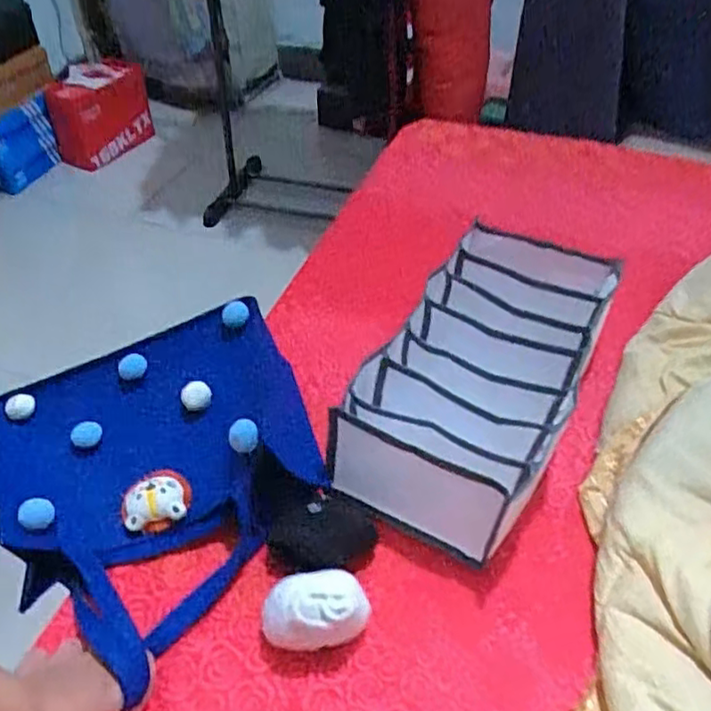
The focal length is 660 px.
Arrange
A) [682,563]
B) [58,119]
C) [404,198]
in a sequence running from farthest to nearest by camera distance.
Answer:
[58,119], [404,198], [682,563]

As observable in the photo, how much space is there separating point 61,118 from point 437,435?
1832 mm

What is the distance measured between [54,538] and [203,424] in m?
0.16

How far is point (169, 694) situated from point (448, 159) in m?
0.99

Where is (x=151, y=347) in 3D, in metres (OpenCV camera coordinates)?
(-0.209, -0.008, 0.681)

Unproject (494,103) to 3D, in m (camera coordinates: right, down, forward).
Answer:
(0.432, -0.780, 2.047)

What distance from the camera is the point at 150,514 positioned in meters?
0.59

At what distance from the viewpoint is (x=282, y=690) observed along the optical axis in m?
0.52

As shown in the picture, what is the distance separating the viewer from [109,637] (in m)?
0.52

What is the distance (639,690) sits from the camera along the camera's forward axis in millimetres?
485

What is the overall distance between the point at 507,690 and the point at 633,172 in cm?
95.9

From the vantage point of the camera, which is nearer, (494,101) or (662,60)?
(662,60)

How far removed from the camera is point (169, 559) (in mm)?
585

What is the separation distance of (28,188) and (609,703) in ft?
6.88

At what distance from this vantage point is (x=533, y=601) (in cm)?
58.2

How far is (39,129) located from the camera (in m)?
1.90

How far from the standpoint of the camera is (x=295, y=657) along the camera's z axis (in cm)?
53.5

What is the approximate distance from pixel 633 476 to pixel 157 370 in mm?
475

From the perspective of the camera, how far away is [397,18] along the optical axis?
42.66 inches

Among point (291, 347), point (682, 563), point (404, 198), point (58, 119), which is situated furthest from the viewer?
point (58, 119)

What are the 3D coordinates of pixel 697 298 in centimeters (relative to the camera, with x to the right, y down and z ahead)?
(39.9, -6.7, 77.2)

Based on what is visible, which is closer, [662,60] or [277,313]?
[277,313]

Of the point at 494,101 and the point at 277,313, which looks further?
the point at 494,101
